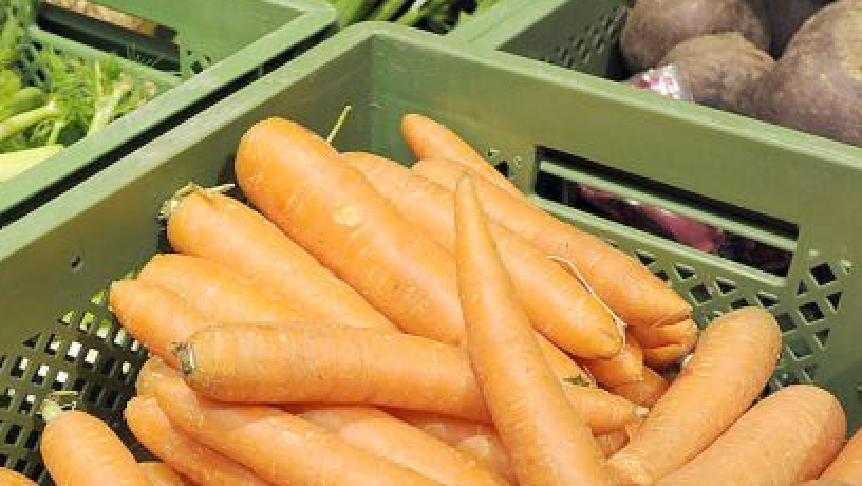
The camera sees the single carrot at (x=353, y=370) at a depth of 21.5 inches.
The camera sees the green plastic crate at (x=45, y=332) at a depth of 23.2 inches.
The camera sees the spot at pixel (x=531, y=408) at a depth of 20.4 inches.
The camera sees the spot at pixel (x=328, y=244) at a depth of 24.2 inches.
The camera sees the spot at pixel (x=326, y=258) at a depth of 24.4 inches.
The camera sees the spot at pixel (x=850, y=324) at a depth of 23.5 inches.
